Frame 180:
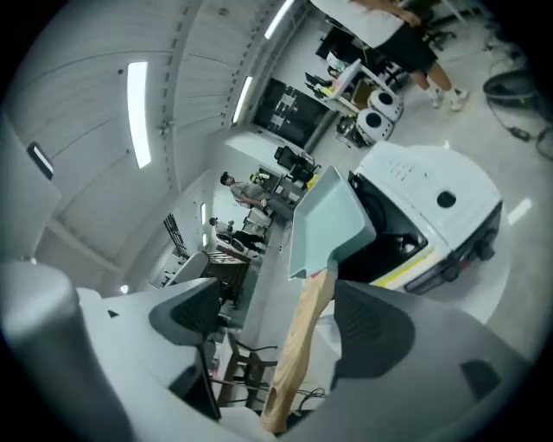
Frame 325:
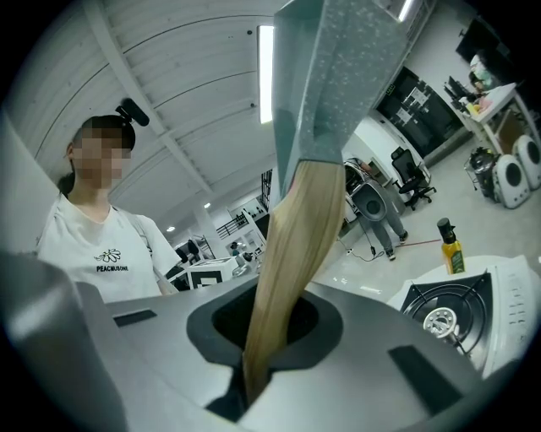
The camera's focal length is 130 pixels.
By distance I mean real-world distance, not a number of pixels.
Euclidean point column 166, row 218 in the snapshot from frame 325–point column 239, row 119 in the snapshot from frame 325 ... 2.7 m.
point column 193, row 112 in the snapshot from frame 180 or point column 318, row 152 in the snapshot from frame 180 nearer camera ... Point column 193, row 112 in the snapshot from frame 180.
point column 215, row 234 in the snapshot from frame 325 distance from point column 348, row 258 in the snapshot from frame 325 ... 2.7 m.
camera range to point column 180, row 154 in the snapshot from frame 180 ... 2.1 m.
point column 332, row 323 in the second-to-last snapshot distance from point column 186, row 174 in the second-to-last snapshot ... 3.6 m.
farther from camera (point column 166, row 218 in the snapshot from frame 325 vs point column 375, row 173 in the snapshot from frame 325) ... Point column 166, row 218 in the snapshot from frame 325.
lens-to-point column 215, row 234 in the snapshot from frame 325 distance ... 2.6 m.
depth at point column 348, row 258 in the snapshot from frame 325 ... 2.1 m.
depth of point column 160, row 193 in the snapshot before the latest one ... 2.1 m.
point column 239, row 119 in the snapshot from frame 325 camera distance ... 1.7 m.
